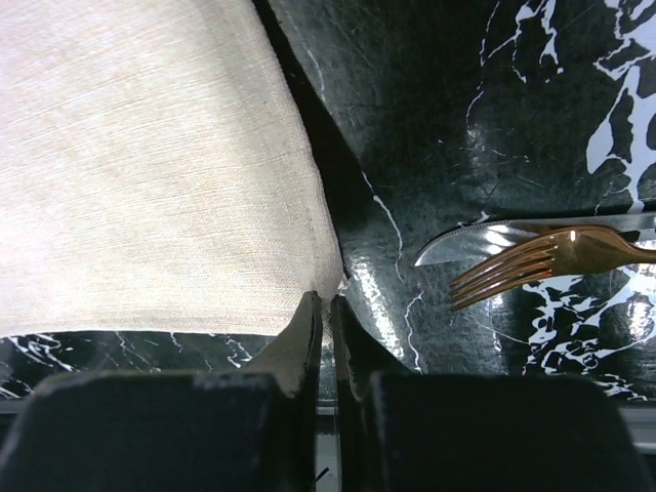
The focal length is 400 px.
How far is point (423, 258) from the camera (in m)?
0.156
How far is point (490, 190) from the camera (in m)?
0.132
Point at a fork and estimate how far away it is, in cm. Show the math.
Position in the image: (581, 250)
Endpoints: (449, 284), (625, 241)
Size in pixels = sqrt((625 - 449)^2 + (284 - 241)^2) = 181 px
Physical size: about 5.9 cm
Distance = focal length * physical size / size in pixels = 400 * 5.9 / 181 = 13.0 cm
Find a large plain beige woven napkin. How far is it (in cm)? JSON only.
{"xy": [162, 204], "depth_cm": 15.7}
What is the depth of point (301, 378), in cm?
7.3
